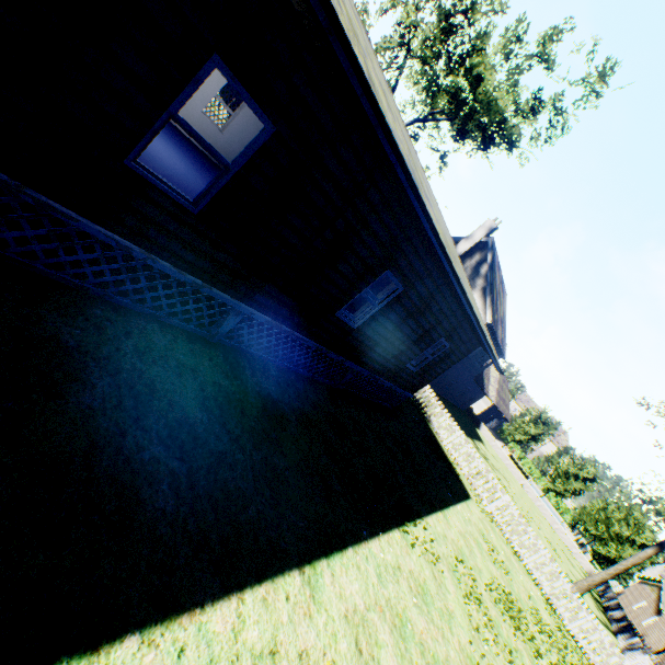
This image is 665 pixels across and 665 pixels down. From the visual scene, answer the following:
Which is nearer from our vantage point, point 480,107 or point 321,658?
point 321,658

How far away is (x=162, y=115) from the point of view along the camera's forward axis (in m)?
3.99

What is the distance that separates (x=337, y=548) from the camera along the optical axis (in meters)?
5.87

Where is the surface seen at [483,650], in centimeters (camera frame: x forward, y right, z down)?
(753, 332, 698)

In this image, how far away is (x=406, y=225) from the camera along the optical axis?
7056 millimetres

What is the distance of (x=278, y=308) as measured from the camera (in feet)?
23.6

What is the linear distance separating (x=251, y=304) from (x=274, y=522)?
12.4 feet

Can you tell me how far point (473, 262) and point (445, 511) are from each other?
837 inches

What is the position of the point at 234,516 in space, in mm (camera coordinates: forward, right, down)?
(4600, -1288, 2445)

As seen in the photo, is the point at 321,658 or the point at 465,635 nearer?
the point at 321,658

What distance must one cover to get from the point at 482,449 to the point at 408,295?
95.5ft

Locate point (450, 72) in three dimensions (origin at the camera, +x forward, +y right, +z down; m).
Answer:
(22.60, 7.54, -16.47)

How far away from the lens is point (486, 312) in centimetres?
2574

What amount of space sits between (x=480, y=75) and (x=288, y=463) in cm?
2808

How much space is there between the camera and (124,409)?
4.35 metres

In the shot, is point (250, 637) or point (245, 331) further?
point (245, 331)

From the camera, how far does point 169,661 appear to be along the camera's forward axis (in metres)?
3.00

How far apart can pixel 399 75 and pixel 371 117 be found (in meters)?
27.8

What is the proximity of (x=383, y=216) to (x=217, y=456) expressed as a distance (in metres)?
5.01

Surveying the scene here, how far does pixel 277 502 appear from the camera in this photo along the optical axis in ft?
17.8

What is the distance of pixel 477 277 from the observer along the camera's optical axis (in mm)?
27396

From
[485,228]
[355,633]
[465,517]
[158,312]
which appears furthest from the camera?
[485,228]

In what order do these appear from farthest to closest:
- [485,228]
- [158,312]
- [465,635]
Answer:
1. [485,228]
2. [465,635]
3. [158,312]
